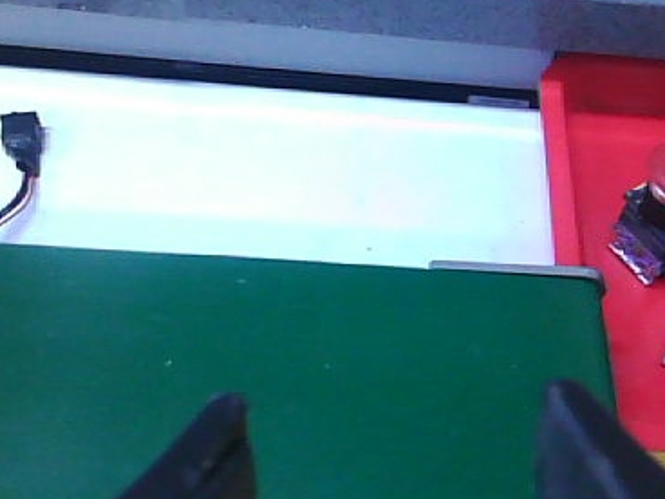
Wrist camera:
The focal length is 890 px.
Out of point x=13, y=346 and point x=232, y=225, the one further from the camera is point x=232, y=225.
